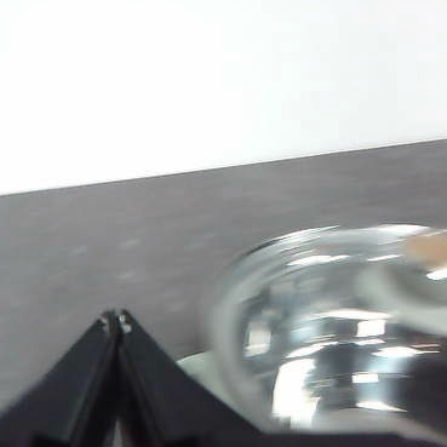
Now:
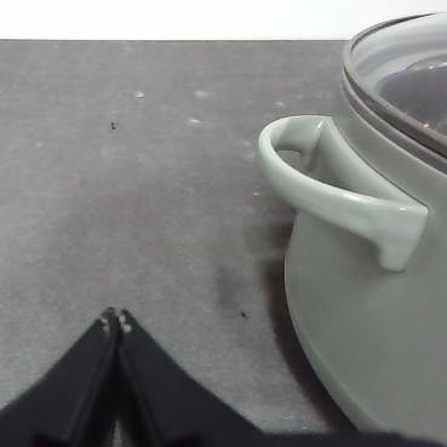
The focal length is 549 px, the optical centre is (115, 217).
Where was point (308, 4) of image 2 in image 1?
[208, 136]
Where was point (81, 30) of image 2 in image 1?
[21, 182]
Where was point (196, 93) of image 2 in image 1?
[125, 240]
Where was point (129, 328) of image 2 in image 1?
on the gripper
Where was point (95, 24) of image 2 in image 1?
[32, 176]
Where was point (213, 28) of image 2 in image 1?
[134, 165]
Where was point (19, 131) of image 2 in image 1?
out of view
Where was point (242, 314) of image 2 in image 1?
out of view
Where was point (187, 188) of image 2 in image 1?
hidden
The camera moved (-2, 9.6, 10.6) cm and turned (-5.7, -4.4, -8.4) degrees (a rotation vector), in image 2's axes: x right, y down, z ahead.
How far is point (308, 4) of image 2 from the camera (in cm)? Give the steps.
Match in image 1: (208, 136)
Lens distortion: small
Corrected for the turn = (208, 136) rotated by (5.7, 4.4, 8.4) degrees = (270, 96)
Disparity in y = 96 - 4 = 92 px
Pixels from centre = 96 - 217 = -121 px
Depth = (focal length * move down - pixels from centre * move ahead) / disparity = (549 * 9.6 - (-121) * 10.6) / 92 = (5270.4 - (-1282.6)) / 92 = 6553 / 92 = 71.2 cm
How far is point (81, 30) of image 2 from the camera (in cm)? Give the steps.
Match in image 1: (21, 182)
Lens distortion: small
Corrected for the turn = (21, 182) rotated by (5.7, 4.4, 8.4) degrees = (73, 117)
Disparity in y = 117 - 30 = 87 px
Pixels from centre = 117 - 217 = -100 px
Depth = (focal length * move down - pixels from centre * move ahead) / disparity = (549 * 9.6 - (-100) * 10.6) / 87 = (5270.4 - (-1060)) / 87 = 6330.4 / 87 = 72.8 cm
